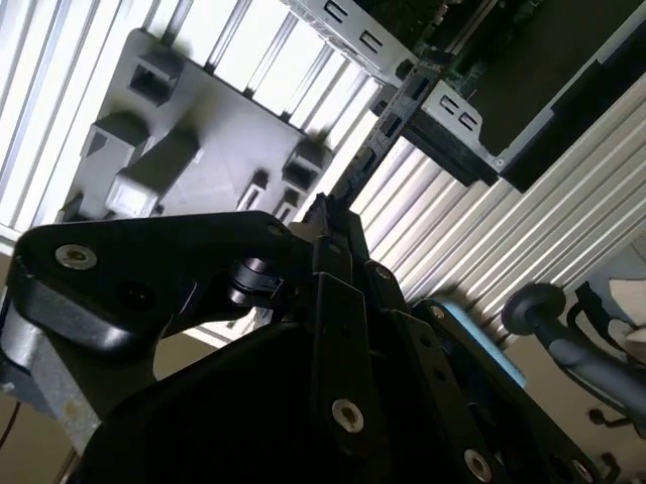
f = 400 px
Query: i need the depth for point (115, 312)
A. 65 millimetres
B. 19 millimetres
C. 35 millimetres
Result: A
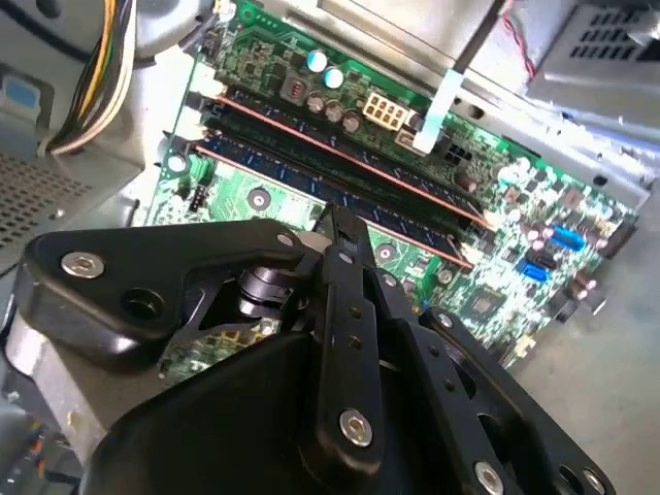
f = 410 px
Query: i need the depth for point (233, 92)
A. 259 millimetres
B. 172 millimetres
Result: B
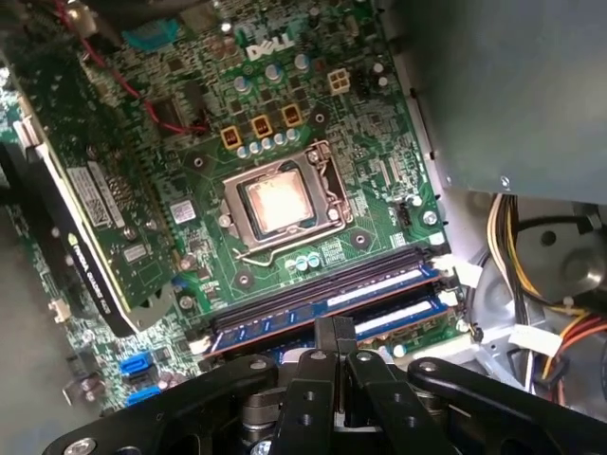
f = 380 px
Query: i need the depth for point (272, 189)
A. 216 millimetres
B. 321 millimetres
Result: A
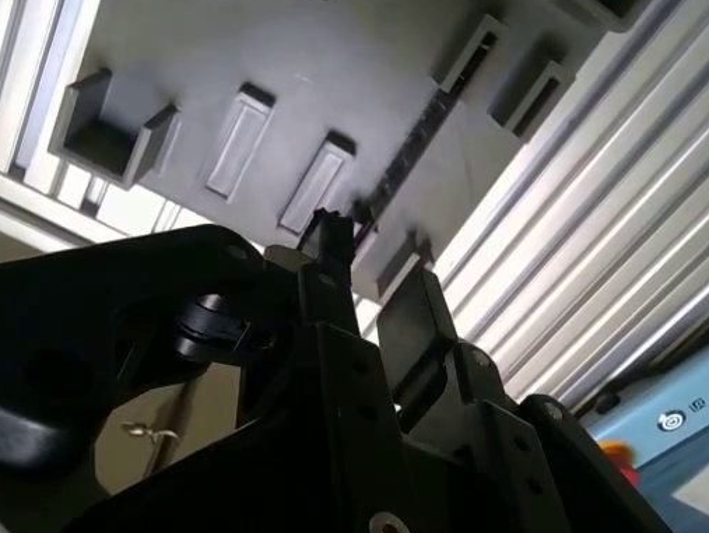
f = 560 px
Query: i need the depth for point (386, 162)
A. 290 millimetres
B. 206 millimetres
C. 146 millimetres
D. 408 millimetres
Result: A
